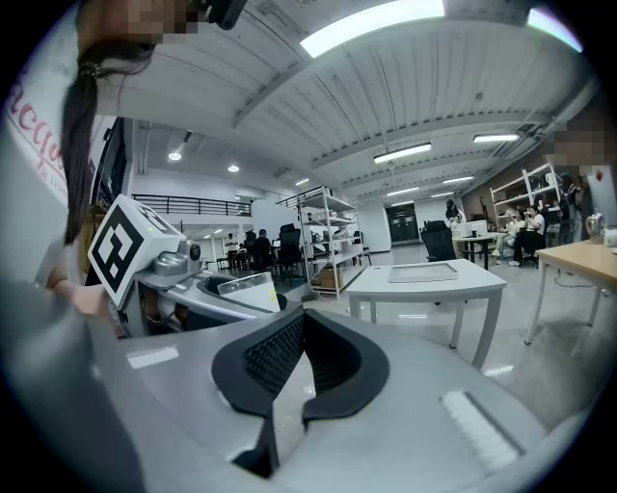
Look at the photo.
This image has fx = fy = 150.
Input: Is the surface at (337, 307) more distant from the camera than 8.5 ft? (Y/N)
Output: N
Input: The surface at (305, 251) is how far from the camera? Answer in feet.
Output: The surface at (305, 251) lies at roughly 6.3 ft from the camera.
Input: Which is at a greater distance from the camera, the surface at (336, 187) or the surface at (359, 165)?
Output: Between the surface at (336, 187) and the surface at (359, 165), the one lying at greater depth is the surface at (336, 187).
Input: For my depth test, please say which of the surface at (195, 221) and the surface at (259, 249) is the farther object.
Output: Between the surface at (195, 221) and the surface at (259, 249), the object deeper in the scene is the surface at (195, 221).
